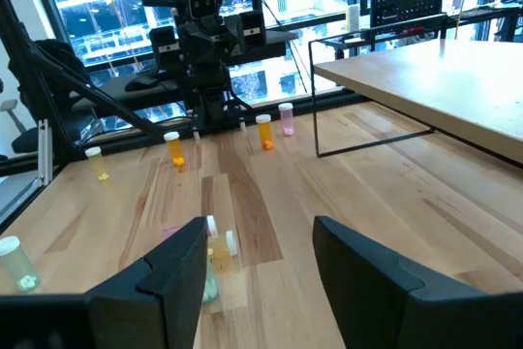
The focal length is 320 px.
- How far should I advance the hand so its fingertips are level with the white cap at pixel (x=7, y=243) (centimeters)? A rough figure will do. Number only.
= 19
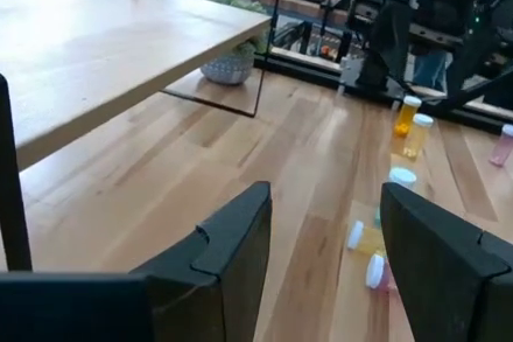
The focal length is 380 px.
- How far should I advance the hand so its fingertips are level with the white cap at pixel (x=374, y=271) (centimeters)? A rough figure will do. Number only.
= 16
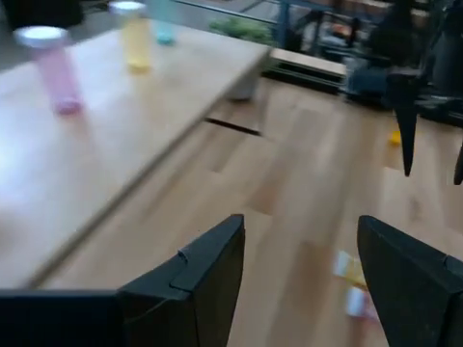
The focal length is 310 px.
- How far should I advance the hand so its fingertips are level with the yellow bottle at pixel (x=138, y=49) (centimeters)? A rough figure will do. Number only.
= 25
